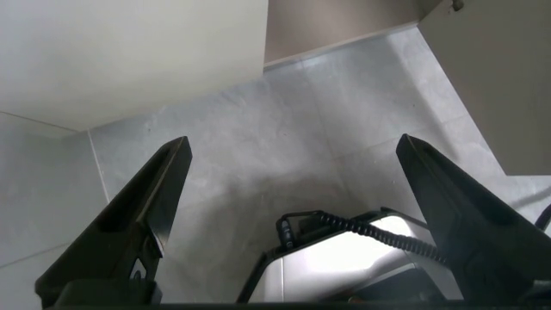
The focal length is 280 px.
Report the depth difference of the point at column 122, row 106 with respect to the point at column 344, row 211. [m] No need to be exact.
Something like -0.19 m.
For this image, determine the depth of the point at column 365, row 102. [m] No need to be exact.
Depth: 0.74 m.
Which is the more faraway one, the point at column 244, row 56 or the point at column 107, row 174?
The point at column 107, row 174.
